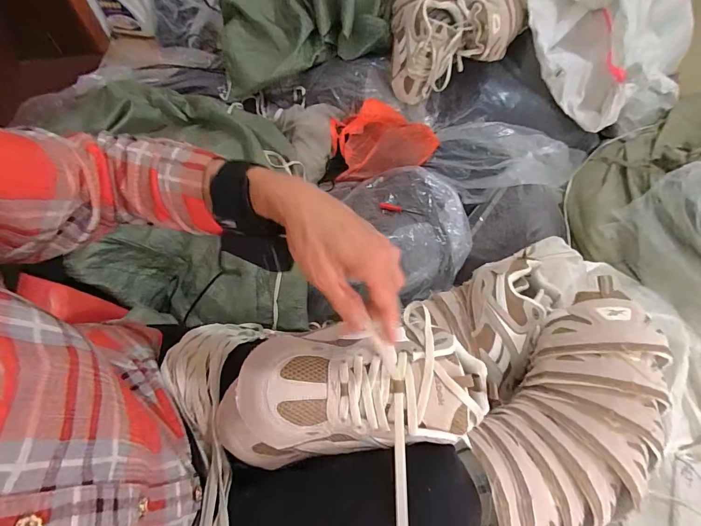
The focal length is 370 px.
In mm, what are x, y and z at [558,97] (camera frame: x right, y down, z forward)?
(539, -430, 953)

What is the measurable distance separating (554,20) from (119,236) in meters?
1.132

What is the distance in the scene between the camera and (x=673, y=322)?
0.724 meters

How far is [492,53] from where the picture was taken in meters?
0.889

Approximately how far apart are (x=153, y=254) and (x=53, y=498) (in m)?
0.628

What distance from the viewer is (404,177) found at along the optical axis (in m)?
0.833

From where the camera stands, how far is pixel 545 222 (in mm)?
929

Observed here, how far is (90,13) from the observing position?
1.182 m

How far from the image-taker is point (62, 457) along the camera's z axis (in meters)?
0.197

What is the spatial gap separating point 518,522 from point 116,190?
50.0cm

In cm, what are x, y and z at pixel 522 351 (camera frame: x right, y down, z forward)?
(23.9, 12.3, 51.1)

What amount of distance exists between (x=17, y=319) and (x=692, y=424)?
990 millimetres

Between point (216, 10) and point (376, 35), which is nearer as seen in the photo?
point (376, 35)

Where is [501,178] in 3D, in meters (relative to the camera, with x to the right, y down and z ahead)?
(0.355, -0.197, 0.862)

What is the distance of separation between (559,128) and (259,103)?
2.664 feet

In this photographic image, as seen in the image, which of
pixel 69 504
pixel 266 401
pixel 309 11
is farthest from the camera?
pixel 309 11

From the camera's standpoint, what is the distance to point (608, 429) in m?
0.416

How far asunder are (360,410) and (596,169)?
3.143ft

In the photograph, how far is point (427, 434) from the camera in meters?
0.325

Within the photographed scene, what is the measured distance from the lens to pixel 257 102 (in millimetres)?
1021

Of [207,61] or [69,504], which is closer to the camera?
[69,504]

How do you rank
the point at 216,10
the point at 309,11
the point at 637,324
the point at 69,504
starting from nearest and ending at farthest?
1. the point at 69,504
2. the point at 637,324
3. the point at 309,11
4. the point at 216,10

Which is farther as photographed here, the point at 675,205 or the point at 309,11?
the point at 309,11
